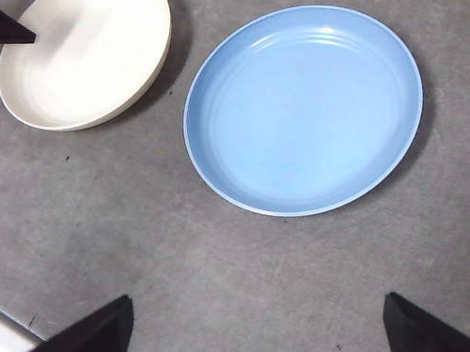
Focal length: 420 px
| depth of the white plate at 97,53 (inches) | 18 |
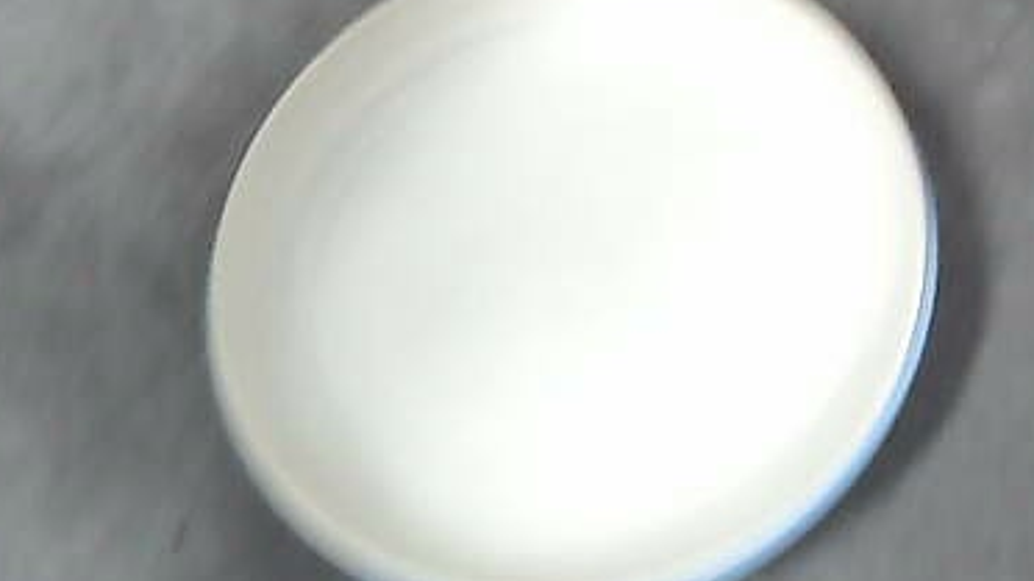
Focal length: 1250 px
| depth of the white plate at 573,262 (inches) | 15 |
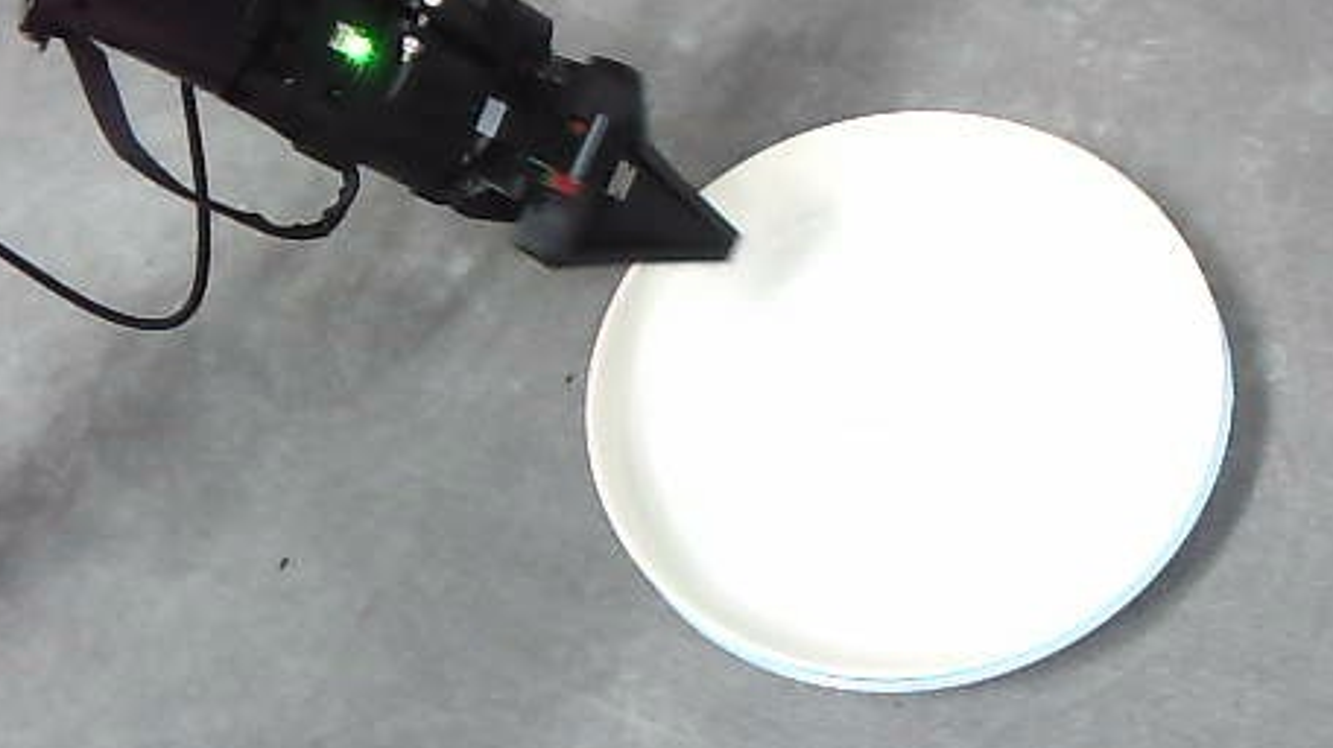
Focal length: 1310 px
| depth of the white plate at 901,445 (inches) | 17 |
